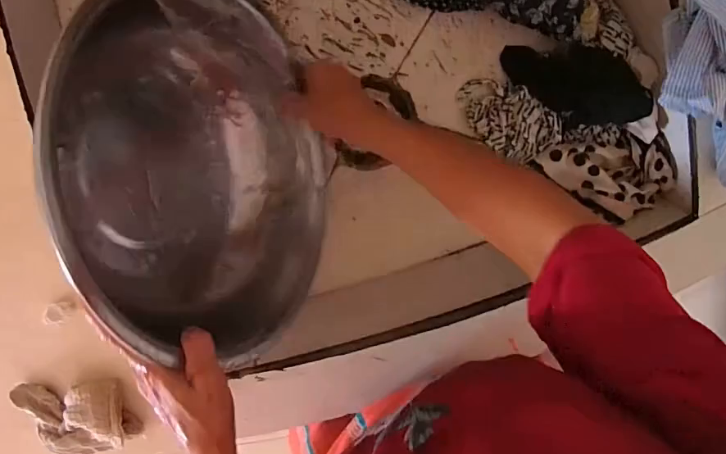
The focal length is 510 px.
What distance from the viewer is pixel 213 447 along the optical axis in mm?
330

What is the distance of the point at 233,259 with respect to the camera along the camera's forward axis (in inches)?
19.25

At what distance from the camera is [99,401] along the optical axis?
485 mm

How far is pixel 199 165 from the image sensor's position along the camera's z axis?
49.5 cm

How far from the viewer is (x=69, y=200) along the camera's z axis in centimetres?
36.8

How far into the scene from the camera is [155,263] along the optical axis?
0.439 m

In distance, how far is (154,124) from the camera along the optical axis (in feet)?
1.515

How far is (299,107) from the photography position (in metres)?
0.493

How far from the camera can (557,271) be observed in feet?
1.023
